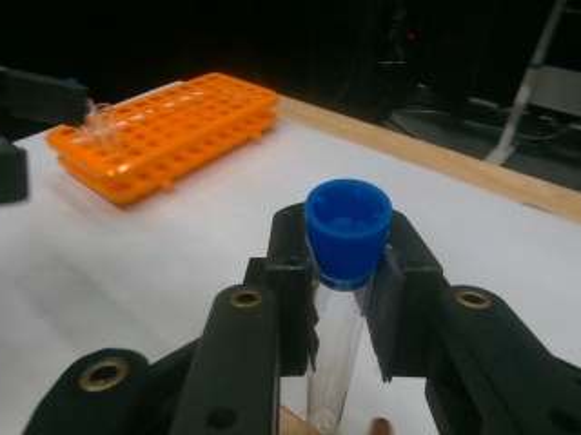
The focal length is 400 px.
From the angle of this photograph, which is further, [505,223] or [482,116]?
[482,116]

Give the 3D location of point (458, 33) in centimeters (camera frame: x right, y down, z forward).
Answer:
(70.3, -77.2, 162.8)

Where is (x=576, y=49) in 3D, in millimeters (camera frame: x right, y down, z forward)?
(1116, -656, 1508)

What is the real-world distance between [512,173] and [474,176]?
51mm

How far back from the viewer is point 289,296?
0.248ft

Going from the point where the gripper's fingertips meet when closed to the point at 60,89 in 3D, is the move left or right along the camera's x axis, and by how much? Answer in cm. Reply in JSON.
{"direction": "left", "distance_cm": 14.0}

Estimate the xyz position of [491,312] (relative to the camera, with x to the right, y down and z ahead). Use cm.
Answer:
(3.4, 1.6, 6.6)

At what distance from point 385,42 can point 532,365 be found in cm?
201.9

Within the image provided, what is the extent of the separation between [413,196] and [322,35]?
128.5 centimetres

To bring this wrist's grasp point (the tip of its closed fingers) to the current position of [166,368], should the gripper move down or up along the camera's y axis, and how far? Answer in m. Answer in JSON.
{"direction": "down", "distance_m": 0.018}

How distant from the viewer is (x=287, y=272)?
0.074 m

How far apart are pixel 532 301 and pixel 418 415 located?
142mm

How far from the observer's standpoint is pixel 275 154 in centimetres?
47.1

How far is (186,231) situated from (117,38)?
102.3cm

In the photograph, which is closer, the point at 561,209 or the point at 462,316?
the point at 462,316

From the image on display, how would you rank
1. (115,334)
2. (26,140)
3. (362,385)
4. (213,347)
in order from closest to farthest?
(213,347), (362,385), (115,334), (26,140)

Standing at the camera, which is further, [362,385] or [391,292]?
[362,385]

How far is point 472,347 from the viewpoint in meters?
0.058

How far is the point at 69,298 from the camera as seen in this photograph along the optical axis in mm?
306

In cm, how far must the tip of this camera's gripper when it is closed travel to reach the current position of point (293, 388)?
17.2

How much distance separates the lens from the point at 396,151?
514 millimetres

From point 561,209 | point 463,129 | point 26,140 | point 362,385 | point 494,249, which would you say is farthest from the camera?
point 463,129

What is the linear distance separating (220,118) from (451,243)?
0.275 meters

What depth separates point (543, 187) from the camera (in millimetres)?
457

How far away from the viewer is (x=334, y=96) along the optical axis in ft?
5.368

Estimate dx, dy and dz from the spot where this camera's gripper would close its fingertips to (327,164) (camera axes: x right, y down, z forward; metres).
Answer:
(0.032, -0.069, 0.345)

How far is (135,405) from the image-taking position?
52mm
